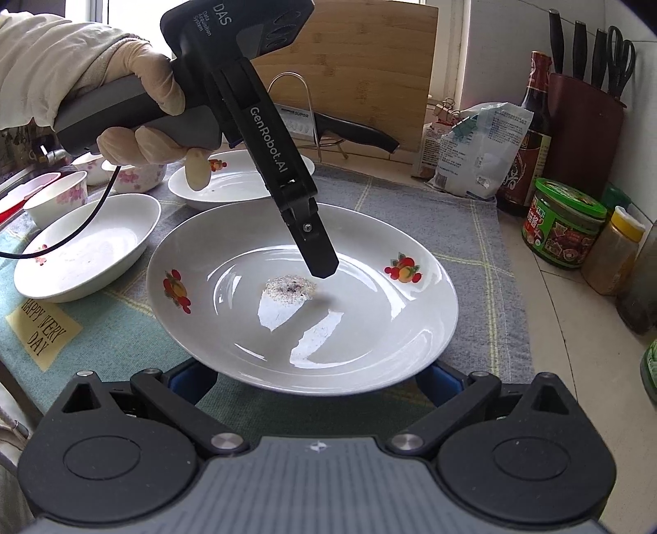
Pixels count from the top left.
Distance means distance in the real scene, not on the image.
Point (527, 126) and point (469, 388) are 38cm apart.
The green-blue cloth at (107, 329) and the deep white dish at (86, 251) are 14cm apart.
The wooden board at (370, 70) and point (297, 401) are 44cm apart.
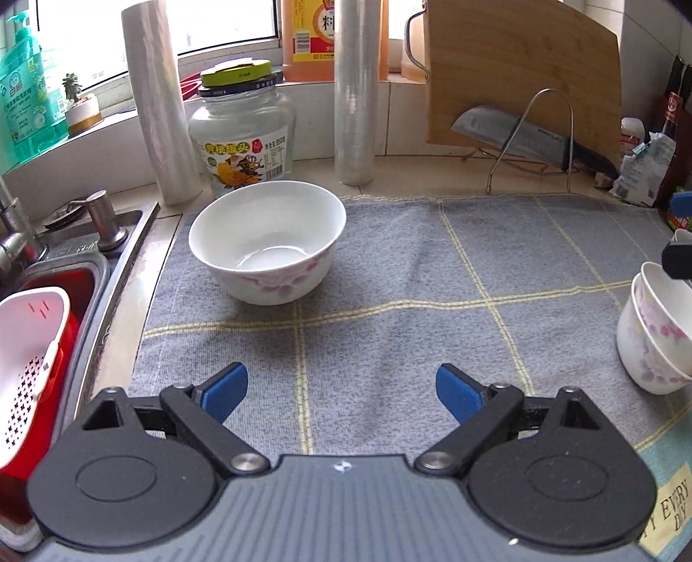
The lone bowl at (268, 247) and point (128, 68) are 26cm apart.
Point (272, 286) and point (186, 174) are 24cm apart.
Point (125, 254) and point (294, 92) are 28cm apart.
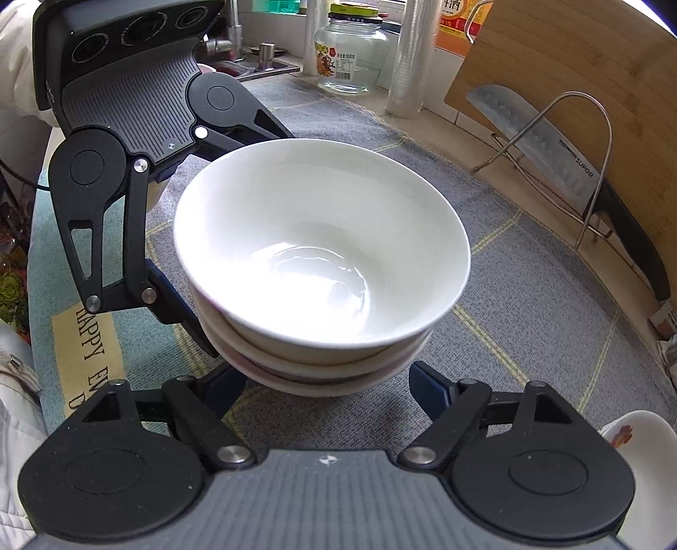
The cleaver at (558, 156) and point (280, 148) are 27cm apart.
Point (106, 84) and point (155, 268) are 10cm apart.
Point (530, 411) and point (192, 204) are 12cm apart.
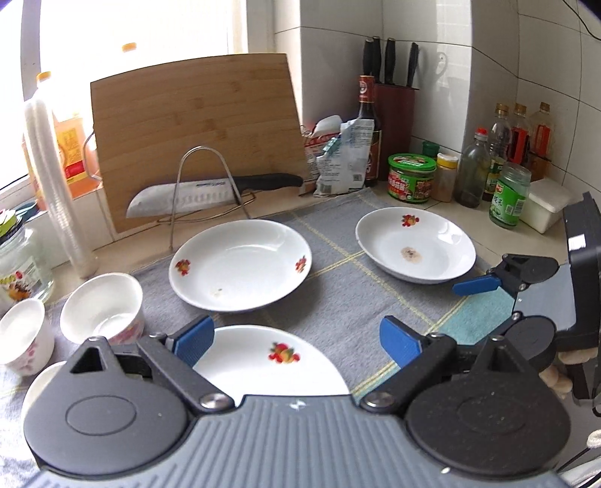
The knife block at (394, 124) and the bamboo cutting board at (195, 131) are 42cm apart.
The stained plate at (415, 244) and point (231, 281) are 28cm apart.
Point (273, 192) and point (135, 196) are 30cm apart.
